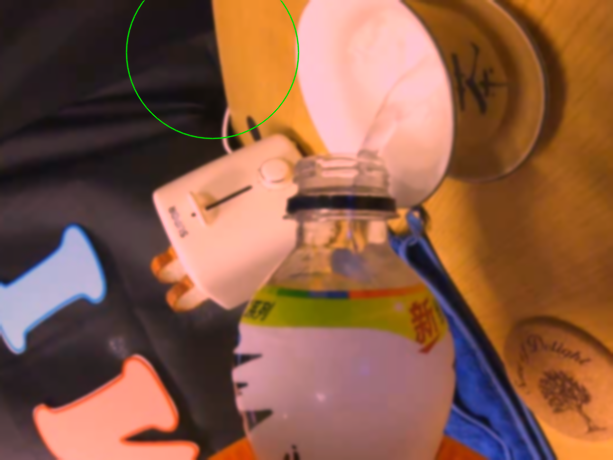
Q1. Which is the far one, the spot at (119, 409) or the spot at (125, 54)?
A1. The spot at (125, 54).

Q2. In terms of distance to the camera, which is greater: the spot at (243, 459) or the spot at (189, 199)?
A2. The spot at (189, 199).

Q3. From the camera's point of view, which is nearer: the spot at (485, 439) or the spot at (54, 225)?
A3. The spot at (485, 439).

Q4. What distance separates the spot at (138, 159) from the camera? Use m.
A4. 0.736 m.

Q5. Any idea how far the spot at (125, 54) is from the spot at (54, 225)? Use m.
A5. 0.591 m.

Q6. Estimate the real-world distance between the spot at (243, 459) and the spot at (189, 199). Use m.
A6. 0.299 m.

